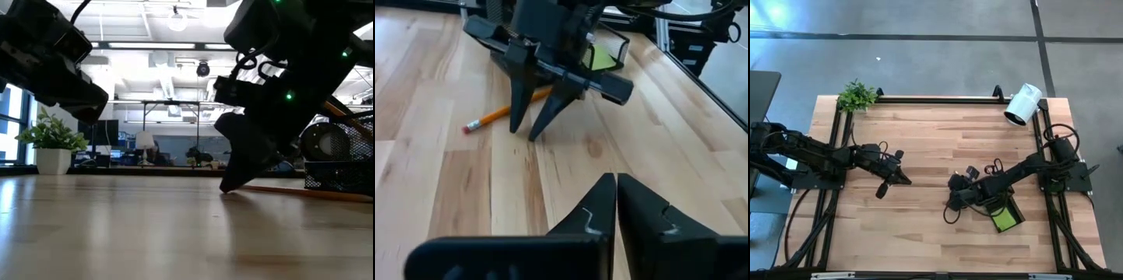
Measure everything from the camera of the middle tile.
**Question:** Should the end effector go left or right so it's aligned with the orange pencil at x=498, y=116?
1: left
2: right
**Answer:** 1

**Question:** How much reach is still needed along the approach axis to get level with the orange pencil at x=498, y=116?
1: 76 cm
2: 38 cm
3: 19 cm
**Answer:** 3

